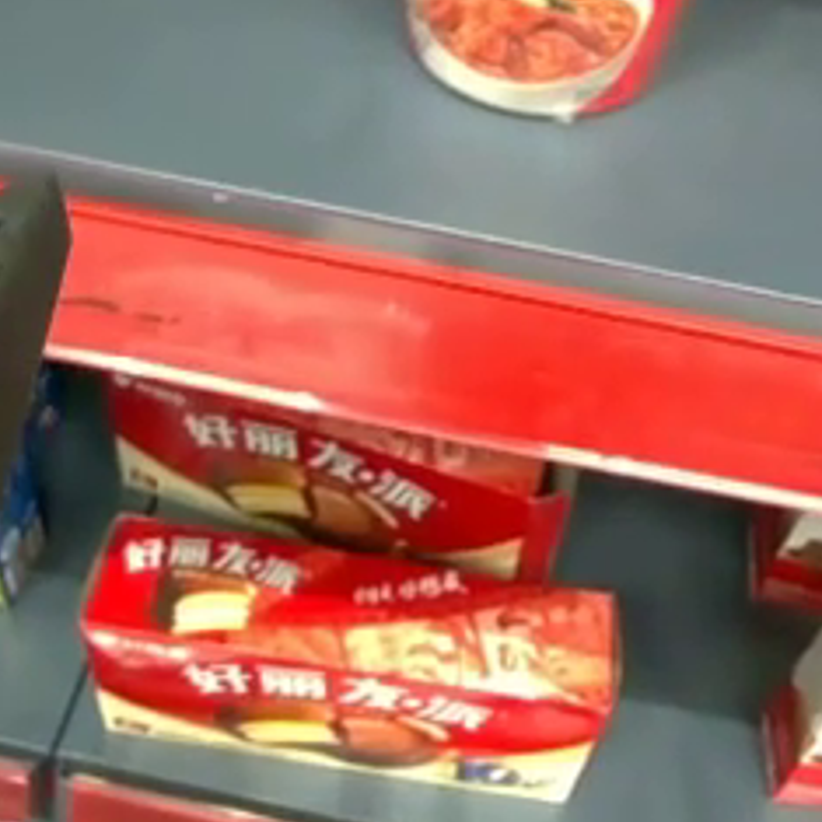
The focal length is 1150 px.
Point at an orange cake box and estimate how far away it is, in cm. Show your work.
Position in the image: (285, 648)
Edge pixels: (84, 616), (612, 701)
Size in pixels = sqrt((612 - 84)**2 + (701 - 616)**2) = 535 px
Physical size ~ 25.2 cm
Depth = focal length * physical size / size in pixels = 1150 * 25.2 / 535 = 54.2 cm
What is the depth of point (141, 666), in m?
0.557
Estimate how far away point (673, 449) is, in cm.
28.0
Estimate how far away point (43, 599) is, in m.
0.655
